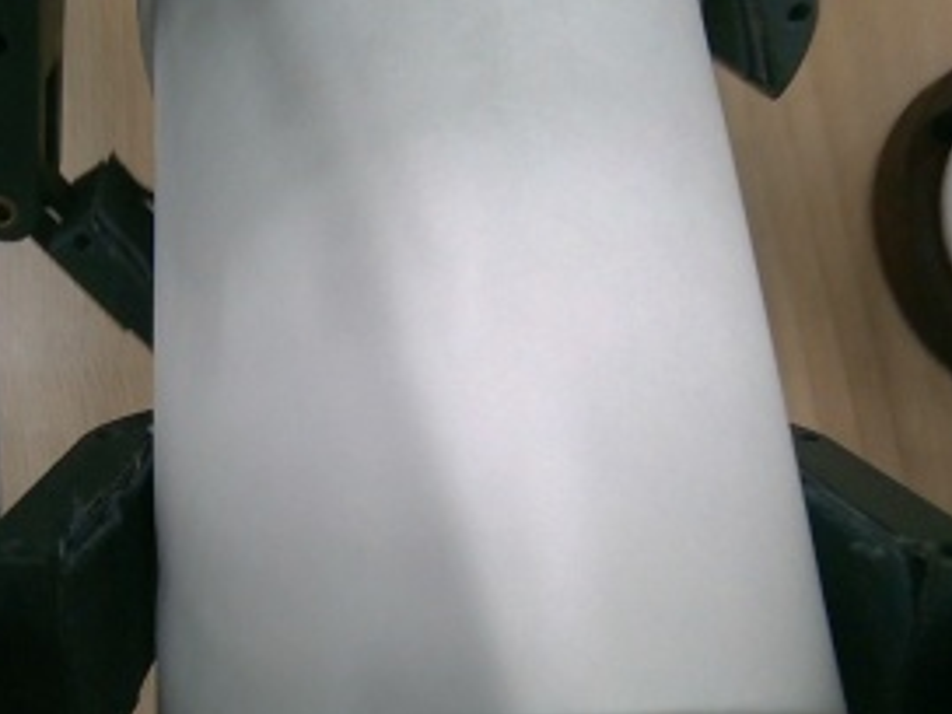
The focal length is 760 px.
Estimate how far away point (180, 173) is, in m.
0.077
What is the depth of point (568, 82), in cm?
6.8
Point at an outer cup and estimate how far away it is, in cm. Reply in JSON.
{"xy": [463, 344], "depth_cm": 6.3}
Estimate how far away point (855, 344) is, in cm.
20.5
